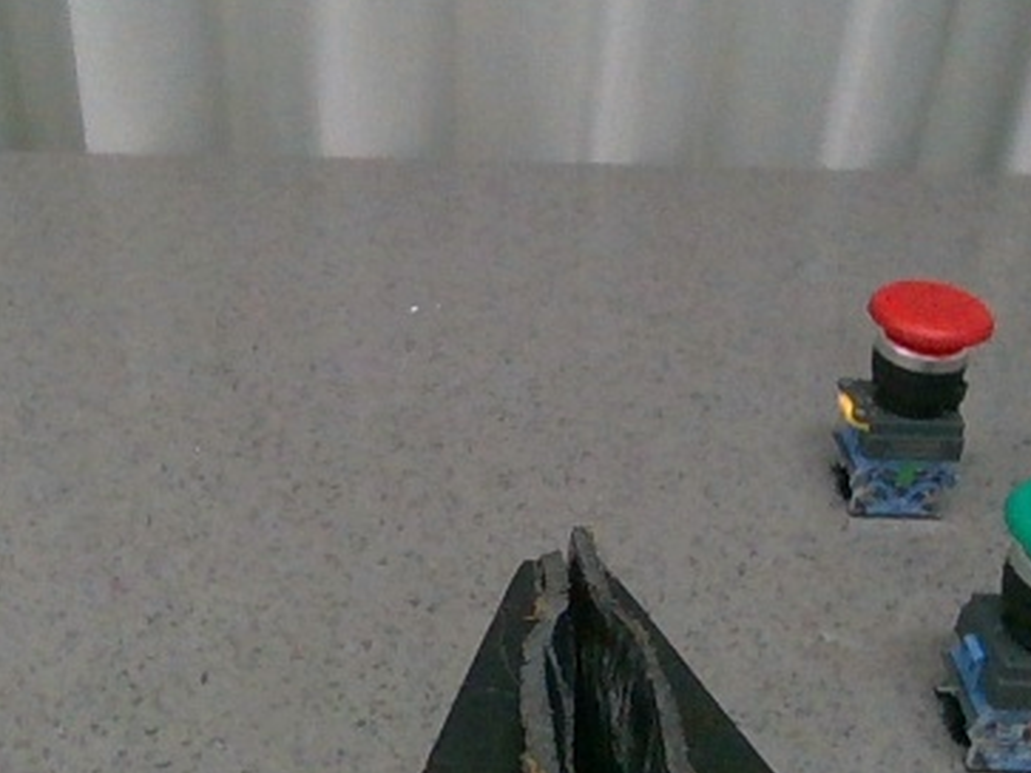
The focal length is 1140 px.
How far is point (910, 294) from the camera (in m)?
0.366
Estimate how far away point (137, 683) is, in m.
0.319
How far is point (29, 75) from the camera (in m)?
0.693
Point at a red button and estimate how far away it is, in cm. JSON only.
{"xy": [930, 319], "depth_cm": 35.2}
